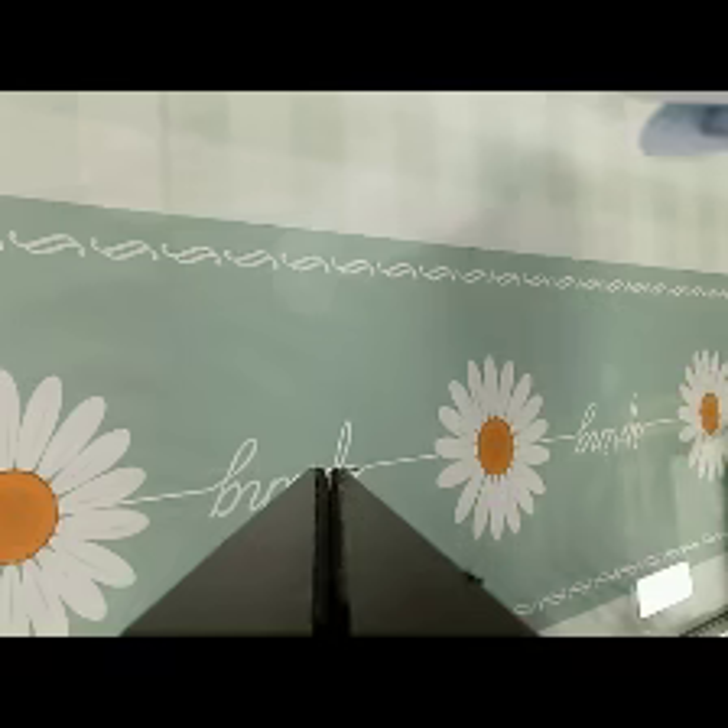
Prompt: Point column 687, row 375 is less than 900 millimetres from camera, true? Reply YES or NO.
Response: YES

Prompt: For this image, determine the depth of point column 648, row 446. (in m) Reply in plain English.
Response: Point column 648, row 446 lies at roughly 0.637 metres from the camera.

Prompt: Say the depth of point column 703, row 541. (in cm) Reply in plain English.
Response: The depth of point column 703, row 541 is 68.8 centimetres.

